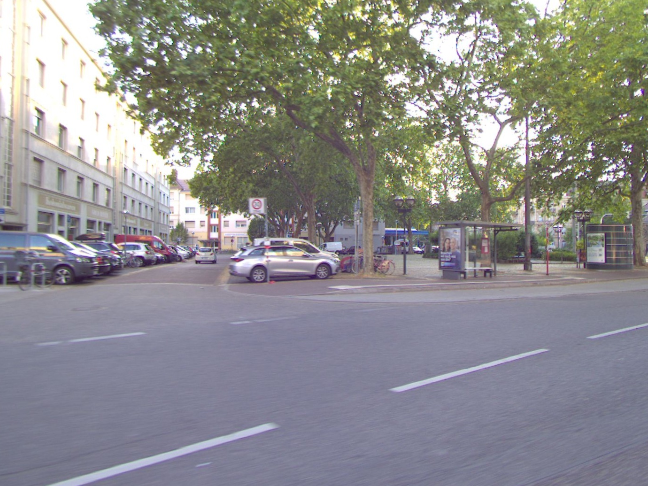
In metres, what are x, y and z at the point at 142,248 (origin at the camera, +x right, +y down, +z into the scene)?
(-12.76, 0.38, 32.70)

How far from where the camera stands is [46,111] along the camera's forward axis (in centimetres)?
3040

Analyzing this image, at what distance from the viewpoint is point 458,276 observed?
18237 mm

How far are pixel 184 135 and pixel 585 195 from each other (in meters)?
33.2

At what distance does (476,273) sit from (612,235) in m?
13.0

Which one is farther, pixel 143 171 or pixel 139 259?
pixel 143 171

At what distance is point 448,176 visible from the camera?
245 ft

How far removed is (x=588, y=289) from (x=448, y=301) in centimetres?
681

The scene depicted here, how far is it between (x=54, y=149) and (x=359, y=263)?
23.8 metres

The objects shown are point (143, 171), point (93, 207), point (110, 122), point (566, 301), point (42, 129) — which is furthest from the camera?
point (143, 171)

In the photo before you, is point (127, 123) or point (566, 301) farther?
point (127, 123)

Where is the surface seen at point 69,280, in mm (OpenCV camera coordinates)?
(-9568, 1336, 17440)

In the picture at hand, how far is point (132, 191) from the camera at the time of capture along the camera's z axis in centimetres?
5474

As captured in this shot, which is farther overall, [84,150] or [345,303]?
[84,150]

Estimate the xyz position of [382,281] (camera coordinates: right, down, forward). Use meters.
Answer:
(1.94, 1.24, 15.34)

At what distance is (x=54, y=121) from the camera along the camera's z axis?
31.7 metres

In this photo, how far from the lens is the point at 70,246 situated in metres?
18.0

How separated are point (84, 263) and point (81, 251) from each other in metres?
0.45

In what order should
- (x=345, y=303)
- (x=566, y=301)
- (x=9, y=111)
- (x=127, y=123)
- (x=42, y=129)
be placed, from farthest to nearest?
(x=127, y=123)
(x=42, y=129)
(x=9, y=111)
(x=566, y=301)
(x=345, y=303)

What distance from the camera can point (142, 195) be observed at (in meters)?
60.6

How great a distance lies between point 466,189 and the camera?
7044cm

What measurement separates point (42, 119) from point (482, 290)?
29.3 metres

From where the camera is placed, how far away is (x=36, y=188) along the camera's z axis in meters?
29.1
